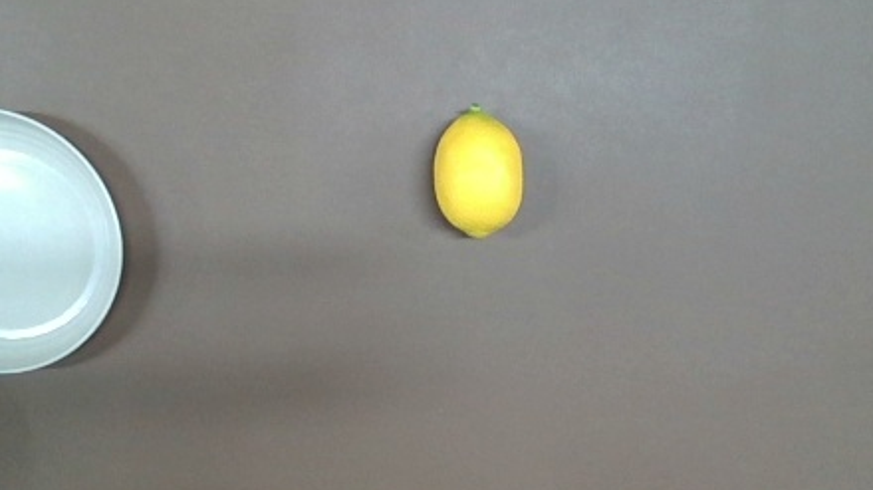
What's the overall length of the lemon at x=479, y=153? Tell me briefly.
Around 9 centimetres long.

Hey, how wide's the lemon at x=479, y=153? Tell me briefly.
Looks like 6 centimetres.

